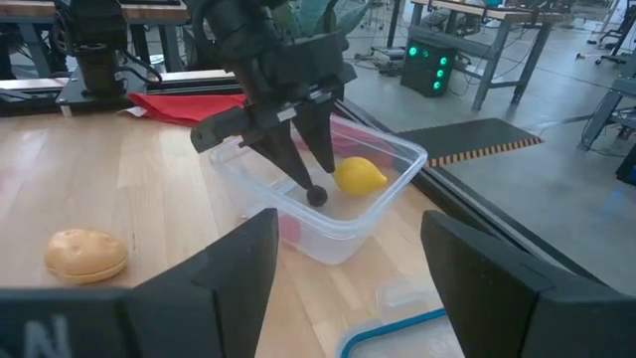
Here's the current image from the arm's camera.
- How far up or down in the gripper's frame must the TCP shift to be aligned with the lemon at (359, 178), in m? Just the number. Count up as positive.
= -0.072
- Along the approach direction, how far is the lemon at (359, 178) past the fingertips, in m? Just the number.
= 0.235
